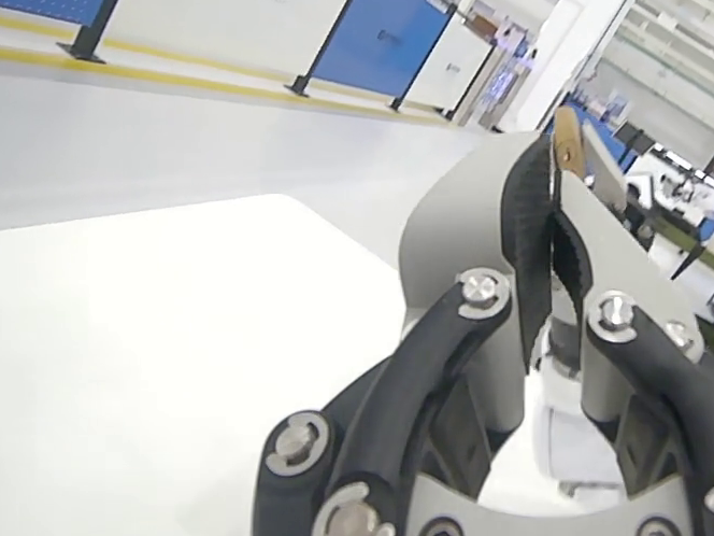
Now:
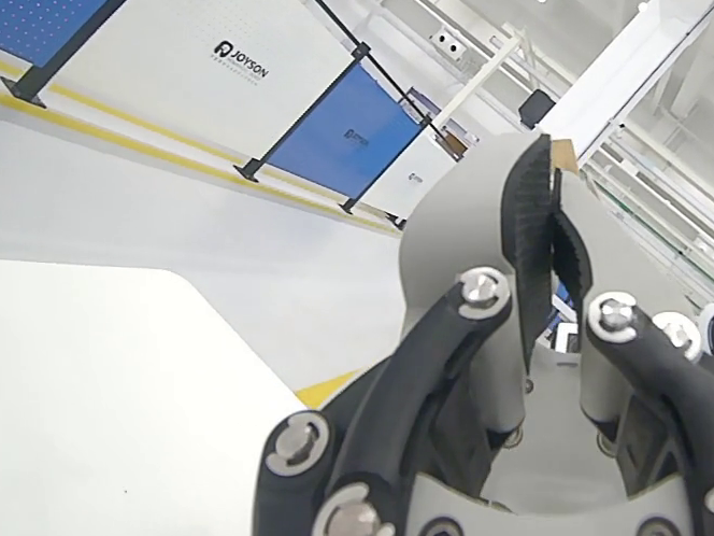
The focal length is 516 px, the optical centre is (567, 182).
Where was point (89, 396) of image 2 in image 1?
[257, 301]
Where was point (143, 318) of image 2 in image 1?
[273, 239]
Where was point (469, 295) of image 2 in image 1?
moved
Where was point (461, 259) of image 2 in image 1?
moved
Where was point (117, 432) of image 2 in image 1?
[284, 322]
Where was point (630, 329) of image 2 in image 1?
moved
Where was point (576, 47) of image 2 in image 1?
out of view
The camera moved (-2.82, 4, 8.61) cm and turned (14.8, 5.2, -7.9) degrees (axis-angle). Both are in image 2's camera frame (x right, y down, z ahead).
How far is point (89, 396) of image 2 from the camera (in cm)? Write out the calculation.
In image 1: (257, 301)
Lens distortion: too large to triangulate
Depth ≈ 36.5 cm
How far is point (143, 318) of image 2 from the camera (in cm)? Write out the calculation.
In image 1: (273, 239)
Lens distortion: too large to triangulate
Depth ≈ 48.0 cm
